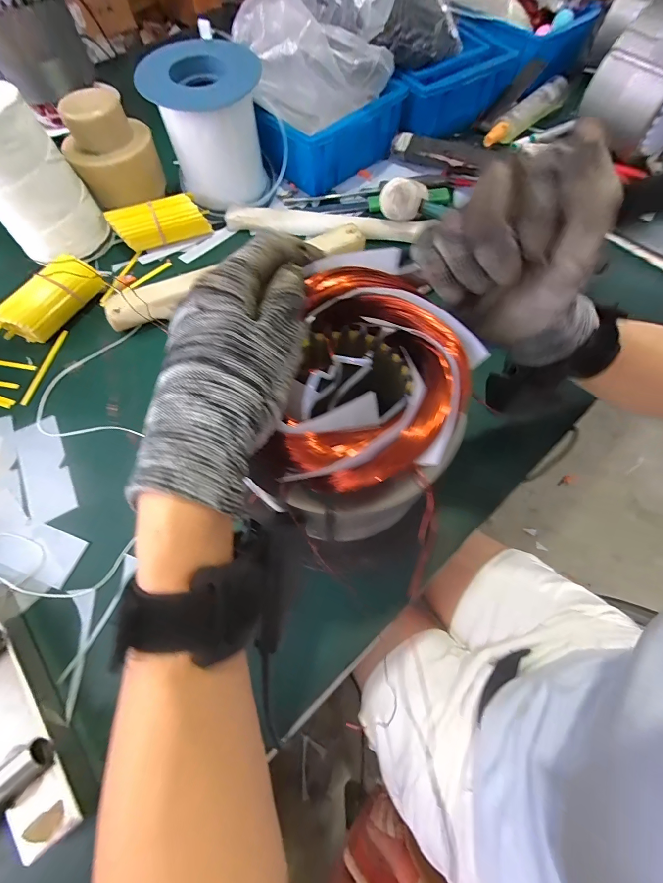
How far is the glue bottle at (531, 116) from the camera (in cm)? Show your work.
Opposite edges: (483, 144), (569, 83)
True size ≈ 17.2 cm
Apparent size = √((569 − 483)² + (144 − 83)²) = 105 px
Focal length ≈ 350 px
Distance = focal length × true size / apparent size = 350 × 17.2 / 105 = 57.3 cm
